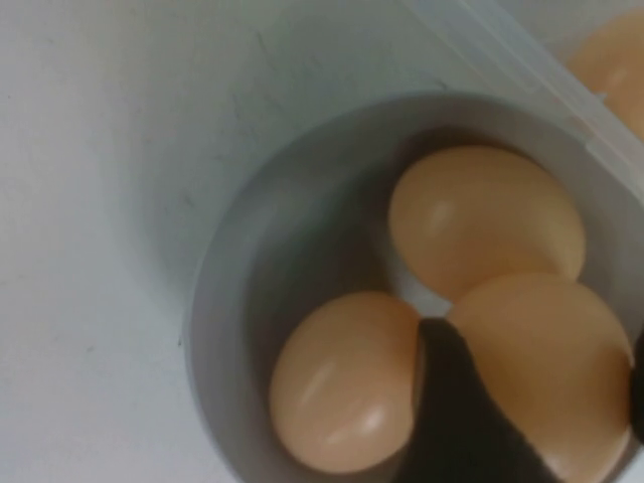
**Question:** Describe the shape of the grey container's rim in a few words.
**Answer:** Round, roughly circular

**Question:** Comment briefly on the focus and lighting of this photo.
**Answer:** Slightly soft focus, dim lighting

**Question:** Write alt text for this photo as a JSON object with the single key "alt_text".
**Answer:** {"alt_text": "Black gripper fingers around a brown egg, with more eggs in a round grey bowl on a pale surface."}

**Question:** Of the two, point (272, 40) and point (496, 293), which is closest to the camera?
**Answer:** Point (496, 293)

